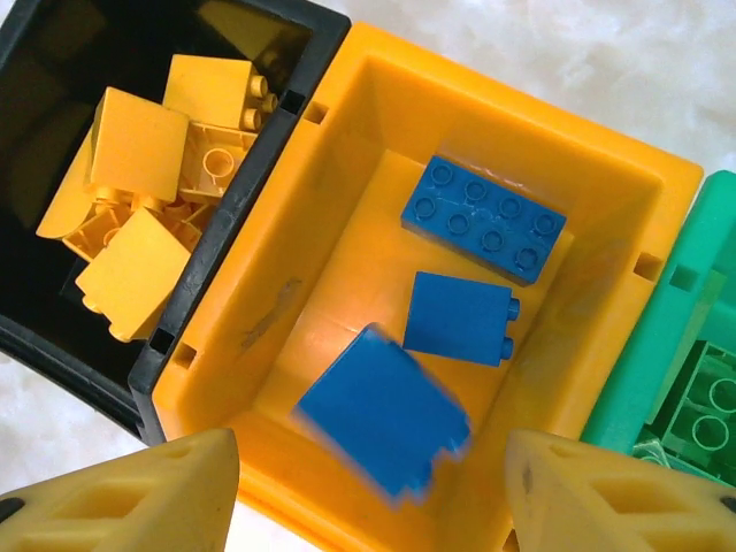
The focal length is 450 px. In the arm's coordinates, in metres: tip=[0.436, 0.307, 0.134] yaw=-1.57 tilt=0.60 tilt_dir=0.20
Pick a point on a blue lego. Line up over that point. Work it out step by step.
Blue lego: at (474, 215)
Where the gripper would land: (389, 418)
Offset right in the image ~ 0.032 m
Offset up in the image ~ 0.077 m
Image right, in the arm's axes = (cos(yaw), sin(yaw)) = (cos(-1.57), sin(-1.57)) = (0.001, -1.000)
Image up, in the arm's axes = (-sin(yaw), cos(yaw)) = (1.000, 0.001)
Move = offset right * image right + offset up * image up = 0.032 * (0.001, -1.000) + 0.077 * (1.000, 0.001) = (0.077, -0.032) m
Target = tip + move = (0.436, 0.307) + (0.077, -0.032) = (0.513, 0.275) m
Distance to move = sqrt(0.077**2 + (-0.032)**2) = 0.083 m
Lined up already (within 0.02 m)? 0.083 >= 0.02, so no
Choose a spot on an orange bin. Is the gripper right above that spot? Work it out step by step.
Orange bin: at (323, 261)
Where the gripper would land: (389, 418)
Offset right in the image ~ -0.036 m
Offset up in the image ~ 0.061 m
Image right, in the arm's axes = (cos(yaw), sin(yaw)) = (cos(-1.57), sin(-1.57)) = (0.001, -1.000)
Image up, in the arm's axes = (-sin(yaw), cos(yaw)) = (1.000, 0.001)
Move = offset right * image right + offset up * image up = -0.036 * (0.001, -1.000) + 0.061 * (1.000, 0.001) = (0.061, 0.036) m
Target = tip + move = (0.436, 0.307) + (0.061, 0.036) = (0.497, 0.343) m
Distance to move = sqrt(0.061**2 + 0.036**2) = 0.071 m
Lined up (within 0.02 m)? 0.071 >= 0.02, so no
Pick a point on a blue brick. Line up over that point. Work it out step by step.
Blue brick: at (458, 316)
Where the gripper would land: (389, 418)
Offset right in the image ~ 0.023 m
Offset up in the image ~ 0.033 m
Image right, in the arm's axes = (cos(yaw), sin(yaw)) = (cos(-1.57), sin(-1.57)) = (0.001, -1.000)
Image up, in the arm's axes = (-sin(yaw), cos(yaw)) = (1.000, 0.001)
Move = offset right * image right + offset up * image up = 0.023 * (0.001, -1.000) + 0.033 * (1.000, 0.001) = (0.033, -0.023) m
Target = tip + move = (0.436, 0.307) + (0.033, -0.023) = (0.469, 0.284) m
Distance to move = sqrt(0.033**2 + (-0.023)**2) = 0.040 m
Lined up already (within 0.02 m)? 0.040 >= 0.02, so no
